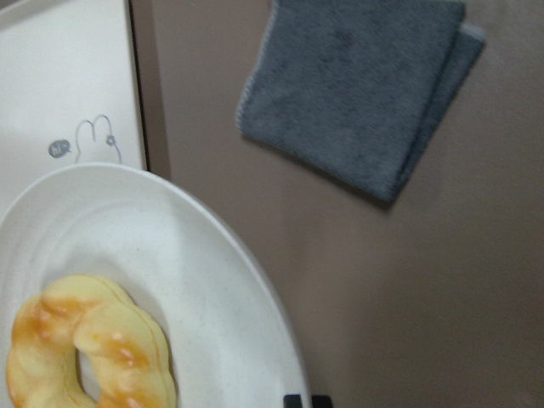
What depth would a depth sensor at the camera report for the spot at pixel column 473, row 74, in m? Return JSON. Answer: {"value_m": 0.237}
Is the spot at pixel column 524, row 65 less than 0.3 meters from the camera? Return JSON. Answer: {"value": true}
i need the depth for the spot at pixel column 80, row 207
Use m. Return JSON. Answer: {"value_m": 0.202}
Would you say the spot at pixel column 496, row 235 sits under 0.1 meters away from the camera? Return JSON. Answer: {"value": false}
